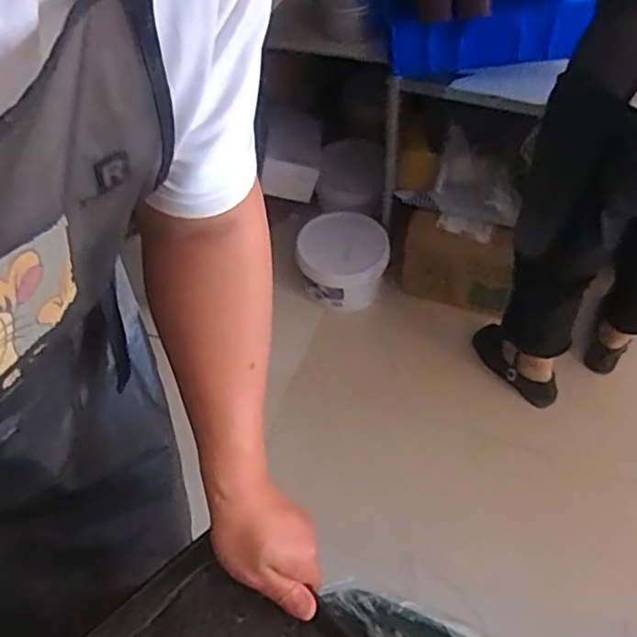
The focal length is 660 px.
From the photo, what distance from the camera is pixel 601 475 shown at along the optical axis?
5.002 feet

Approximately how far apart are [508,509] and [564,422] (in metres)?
0.265

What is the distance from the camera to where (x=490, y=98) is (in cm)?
129.1

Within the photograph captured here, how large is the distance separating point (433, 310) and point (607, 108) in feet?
2.786

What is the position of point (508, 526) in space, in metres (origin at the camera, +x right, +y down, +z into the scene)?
(0.421, 0.459, 1.458)

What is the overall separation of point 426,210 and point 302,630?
1.176 m

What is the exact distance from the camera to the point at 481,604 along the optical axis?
131.4cm

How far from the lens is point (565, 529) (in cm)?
145.7

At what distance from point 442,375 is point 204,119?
4.397 ft

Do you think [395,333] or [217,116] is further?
[395,333]

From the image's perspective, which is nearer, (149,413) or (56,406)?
(56,406)

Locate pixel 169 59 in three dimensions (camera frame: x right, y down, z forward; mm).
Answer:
(-67, -117, 297)

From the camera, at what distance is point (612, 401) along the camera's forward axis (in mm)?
1592

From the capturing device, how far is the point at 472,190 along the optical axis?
1.533 meters

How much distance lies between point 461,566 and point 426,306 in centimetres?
61.9

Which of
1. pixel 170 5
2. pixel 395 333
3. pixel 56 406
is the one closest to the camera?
pixel 170 5

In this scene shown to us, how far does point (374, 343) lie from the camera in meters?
1.630

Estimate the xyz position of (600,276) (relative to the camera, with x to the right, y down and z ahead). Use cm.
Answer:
(51.3, -7.6, 119.9)

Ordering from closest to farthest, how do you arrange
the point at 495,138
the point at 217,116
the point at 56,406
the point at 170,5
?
1. the point at 170,5
2. the point at 217,116
3. the point at 56,406
4. the point at 495,138

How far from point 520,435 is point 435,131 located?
2.441ft

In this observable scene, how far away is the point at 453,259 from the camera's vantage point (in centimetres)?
157.9

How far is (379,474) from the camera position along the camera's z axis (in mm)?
1463

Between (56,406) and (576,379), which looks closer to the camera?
(56,406)
